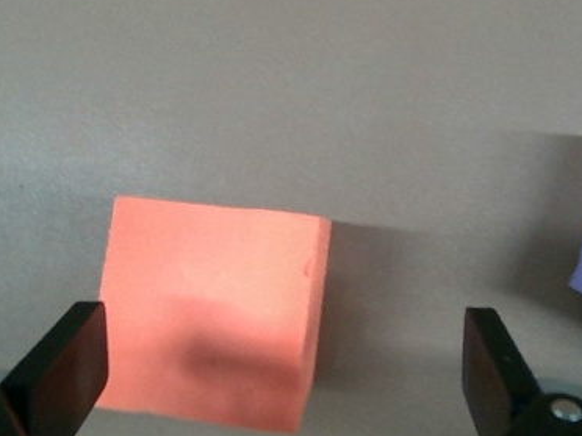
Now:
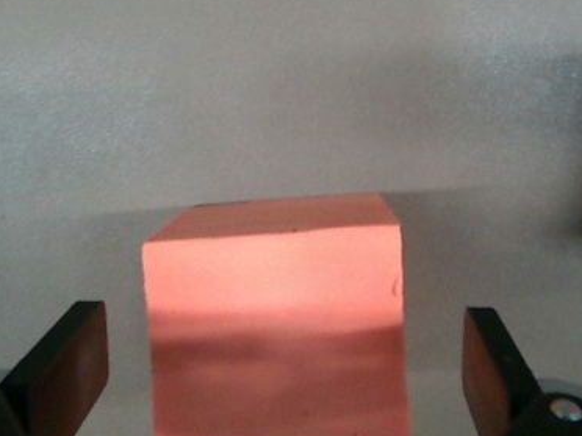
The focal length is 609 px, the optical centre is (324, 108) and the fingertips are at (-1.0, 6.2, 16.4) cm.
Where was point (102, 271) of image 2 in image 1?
[92, 267]
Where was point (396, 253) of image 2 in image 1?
[314, 239]
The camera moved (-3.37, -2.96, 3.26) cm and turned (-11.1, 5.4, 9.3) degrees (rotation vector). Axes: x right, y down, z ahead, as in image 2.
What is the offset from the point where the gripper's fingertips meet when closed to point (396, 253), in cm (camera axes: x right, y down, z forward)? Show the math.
Same point in image 1: (314, 239)
Lens distortion: small
Corrected for the turn = (314, 239) rotated by (11.1, -5.4, -9.3) degrees = (269, 124)
Parallax in y = 124 − 253 = -129 px
Pixels from centre = 124 − 108 = 16 px
Depth = (focal length × move down − pixels from centre × move ahead) / parallax = (609 × (-2.96) − 16 × 3.26) / (-129) = (-1802.64 − 52.16) / (-129) = -1854.8 / (-129) = 14.4 cm
Right of the camera = (x − centre x) × depth / focal length = (396 − 324) × 14.4 / 609 = 1.7 cm
Down from the camera = (y − centre y) × depth / focal length = (253 − 108) × 14.4 / 609 = 3.4 cm
Offset = (right, down, depth) − fingertips = (1.7, 3.4, 14.4) − (-1.0, 6.2, 16.4) = (2.7, -2.8, -2.0) cm
Between the fingers? no
